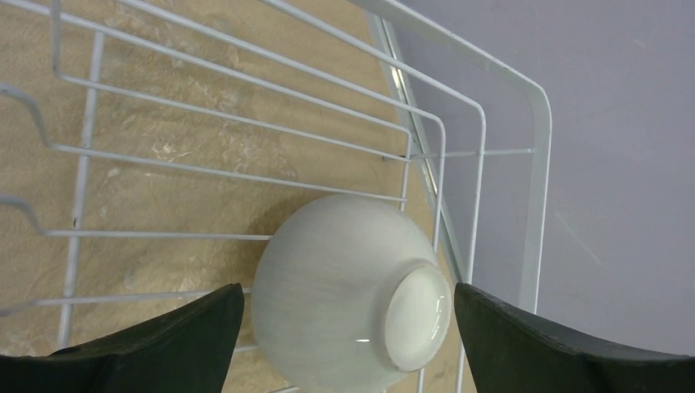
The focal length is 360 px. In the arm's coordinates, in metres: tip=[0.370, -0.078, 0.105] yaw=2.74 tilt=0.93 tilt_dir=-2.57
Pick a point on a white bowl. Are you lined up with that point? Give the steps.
White bowl: pixel (351, 294)
Spot straight below the gripper: (332, 283)
Offset right in the picture: about 0.006 m
Offset up in the picture: about -0.004 m
Picture right, in the arm's axes = (cos(yaw), sin(yaw)) = (cos(2.74), sin(2.74)) = (-0.920, 0.391)
Picture up, in the arm's axes = (-sin(yaw), cos(yaw)) = (-0.391, -0.920)
Move = offset right * picture right + offset up * picture up = 0.006 * (-0.920, 0.391) + (-0.004) * (-0.391, -0.920) = (-0.004, 0.006) m
New position = tip + move = (0.370, -0.078) + (-0.004, 0.006) = (0.366, -0.072) m
Distance to move = sqrt((-0.004)^2 + 0.006^2) = 0.007 m
Lined up (within 0.02 m)? 0.007 < 0.02, so yes
